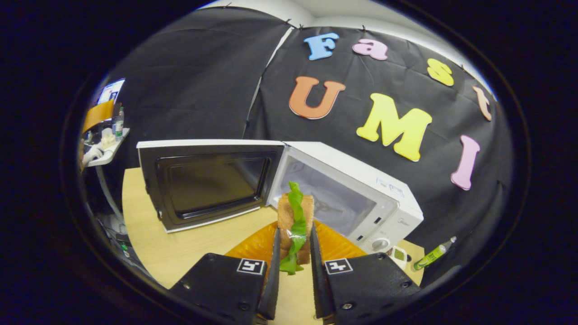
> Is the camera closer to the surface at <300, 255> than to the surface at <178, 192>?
Yes.
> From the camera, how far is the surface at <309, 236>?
The depth at the surface at <309, 236> is 0.110 m.
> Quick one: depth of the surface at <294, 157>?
The surface at <294, 157> appears at a camera distance of 0.450 m.
